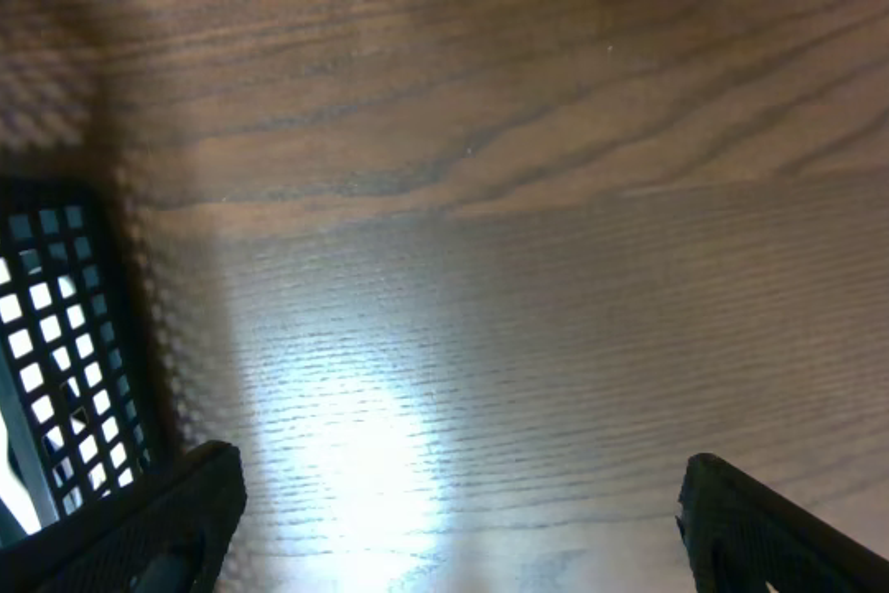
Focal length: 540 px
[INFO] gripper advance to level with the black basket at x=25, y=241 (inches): 4
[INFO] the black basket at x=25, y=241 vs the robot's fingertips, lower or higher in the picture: higher
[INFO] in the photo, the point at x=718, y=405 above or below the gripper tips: above
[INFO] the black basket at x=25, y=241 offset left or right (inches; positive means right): -6
